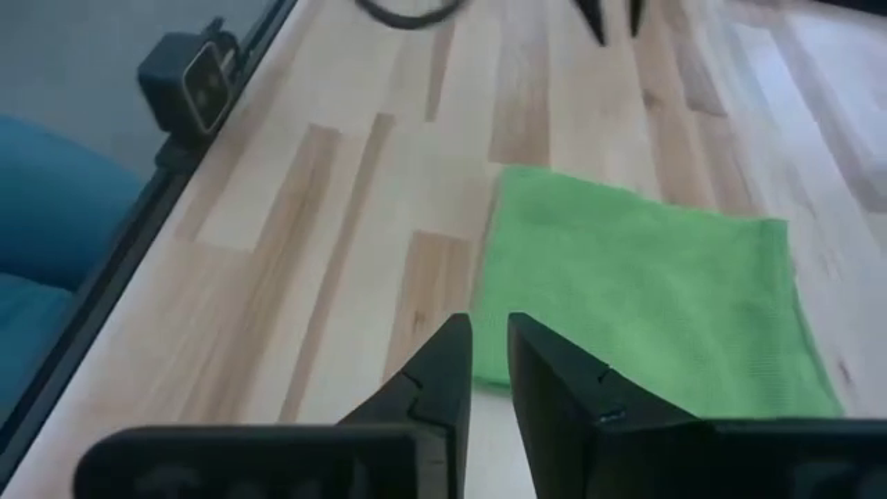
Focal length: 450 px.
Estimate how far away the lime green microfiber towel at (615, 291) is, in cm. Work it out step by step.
True size ≈ 21.5 cm
Opposite edges: (483, 270), (803, 321)
Size in the image = √((803 − 483)² + (321 − 270)²) = 324 px
Distance = focal length × true size / size in the image = 450 × 21.5 / 324 = 29.9 cm
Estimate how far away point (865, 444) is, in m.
0.035
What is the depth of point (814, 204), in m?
0.359
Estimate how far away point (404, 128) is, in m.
0.333
